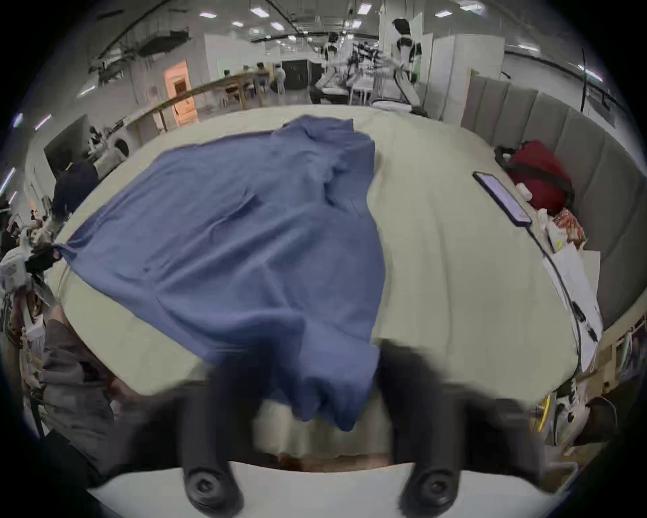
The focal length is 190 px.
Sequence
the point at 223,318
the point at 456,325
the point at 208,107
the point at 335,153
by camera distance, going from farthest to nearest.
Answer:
1. the point at 208,107
2. the point at 335,153
3. the point at 456,325
4. the point at 223,318

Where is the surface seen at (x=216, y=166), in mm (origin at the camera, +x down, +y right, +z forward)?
(-171, -199, 292)

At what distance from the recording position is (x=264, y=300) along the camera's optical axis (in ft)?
0.384

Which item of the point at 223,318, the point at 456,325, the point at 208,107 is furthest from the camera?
the point at 208,107

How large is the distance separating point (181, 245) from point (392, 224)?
244 millimetres

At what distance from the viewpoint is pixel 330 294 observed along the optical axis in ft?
0.494

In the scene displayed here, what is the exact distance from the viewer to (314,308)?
0.466ft

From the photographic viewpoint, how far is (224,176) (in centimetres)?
26.5

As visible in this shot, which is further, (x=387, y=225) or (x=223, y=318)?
(x=387, y=225)

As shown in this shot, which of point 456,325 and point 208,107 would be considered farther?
point 208,107

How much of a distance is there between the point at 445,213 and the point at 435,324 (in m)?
0.161

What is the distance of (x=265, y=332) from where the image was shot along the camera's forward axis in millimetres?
103

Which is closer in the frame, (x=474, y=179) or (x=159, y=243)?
(x=159, y=243)

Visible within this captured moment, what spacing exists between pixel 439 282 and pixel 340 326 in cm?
10.4

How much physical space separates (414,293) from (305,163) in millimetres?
233

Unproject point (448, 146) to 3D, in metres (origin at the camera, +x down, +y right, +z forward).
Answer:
(-0.319, 0.355, 0.406)

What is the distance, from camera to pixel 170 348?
121 mm

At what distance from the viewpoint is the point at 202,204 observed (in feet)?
0.739

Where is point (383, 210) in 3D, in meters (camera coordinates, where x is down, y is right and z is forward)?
(-0.058, 0.072, 0.217)

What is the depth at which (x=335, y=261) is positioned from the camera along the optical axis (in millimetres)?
170

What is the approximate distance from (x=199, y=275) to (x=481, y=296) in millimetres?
279

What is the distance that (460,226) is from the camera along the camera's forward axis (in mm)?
206

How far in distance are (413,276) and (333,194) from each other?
0.134 m
